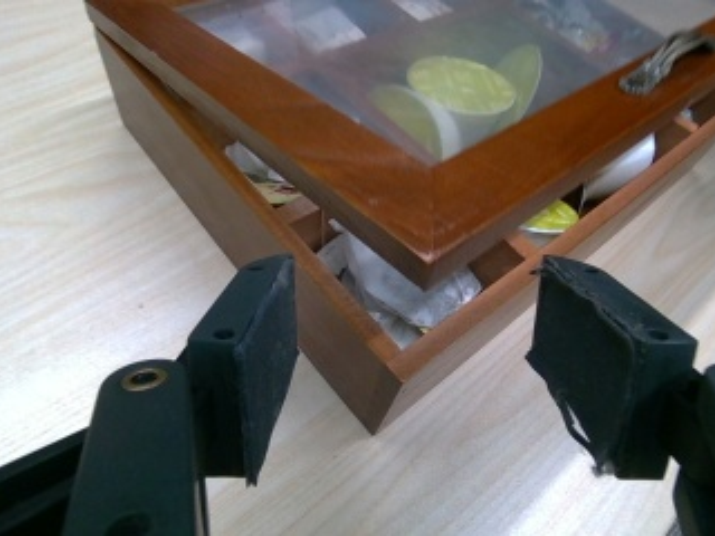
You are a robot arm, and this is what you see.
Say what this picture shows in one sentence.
A robot gripper with two black fingers is in front of a slightly open wooden box with a clear panel in its lid.
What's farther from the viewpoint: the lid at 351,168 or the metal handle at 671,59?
metal handle
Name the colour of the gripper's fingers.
The gripper's fingers are black.
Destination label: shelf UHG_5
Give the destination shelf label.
Shelf UHG_5
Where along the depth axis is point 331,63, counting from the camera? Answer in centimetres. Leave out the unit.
21.5
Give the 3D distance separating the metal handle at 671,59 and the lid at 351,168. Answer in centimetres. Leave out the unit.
13.4
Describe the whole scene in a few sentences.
A brown wooden box with a see-through panel in its lid sits on a pale, wood-grained surface. The lid is slightly raised, and the divided compartments inside hold pale packets and small containers with yellow-green tops. Two dark gripper fingers reach in from the bottom corners, on either side of the box's near corner.
